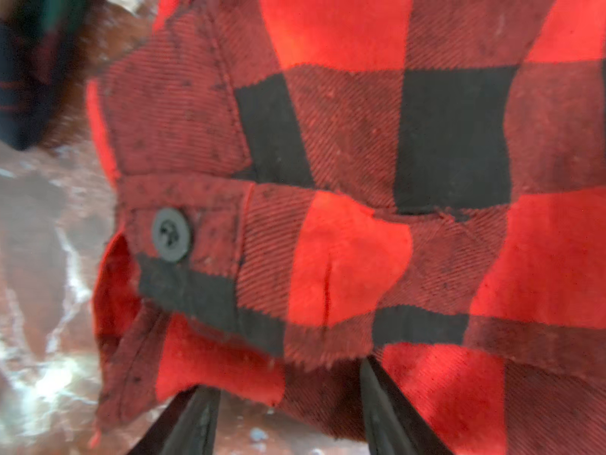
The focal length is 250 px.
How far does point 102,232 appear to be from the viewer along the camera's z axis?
97 millimetres

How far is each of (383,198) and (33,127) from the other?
5.01 inches

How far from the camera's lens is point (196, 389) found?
7.4 cm

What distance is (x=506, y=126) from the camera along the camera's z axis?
0.273ft

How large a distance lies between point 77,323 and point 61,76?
0.09 meters

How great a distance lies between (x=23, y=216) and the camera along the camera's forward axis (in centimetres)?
9.6

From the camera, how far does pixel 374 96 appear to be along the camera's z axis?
0.08 metres

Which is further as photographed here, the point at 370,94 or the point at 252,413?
the point at 252,413

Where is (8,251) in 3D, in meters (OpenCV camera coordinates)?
(-0.119, 0.009, 0.097)

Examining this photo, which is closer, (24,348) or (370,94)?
(370,94)

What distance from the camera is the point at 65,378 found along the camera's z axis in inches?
3.92

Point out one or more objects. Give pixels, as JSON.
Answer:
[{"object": "buttoned cuff", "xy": [171, 235]}]

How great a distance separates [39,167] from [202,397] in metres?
0.10

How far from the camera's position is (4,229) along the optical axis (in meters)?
0.10

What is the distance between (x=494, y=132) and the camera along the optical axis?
8.3 centimetres

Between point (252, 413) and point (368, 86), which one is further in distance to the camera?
point (252, 413)

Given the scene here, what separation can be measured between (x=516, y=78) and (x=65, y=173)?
6.35 inches

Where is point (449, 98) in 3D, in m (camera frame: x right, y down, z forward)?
(0.045, -0.037, 0.081)
